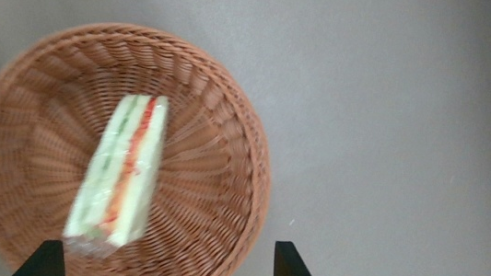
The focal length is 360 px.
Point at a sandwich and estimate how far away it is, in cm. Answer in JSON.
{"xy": [120, 175], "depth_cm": 29.7}
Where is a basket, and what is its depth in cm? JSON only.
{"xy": [205, 183], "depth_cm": 38.4}
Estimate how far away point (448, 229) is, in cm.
40.4
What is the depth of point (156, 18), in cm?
37.1
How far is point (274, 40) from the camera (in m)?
0.374
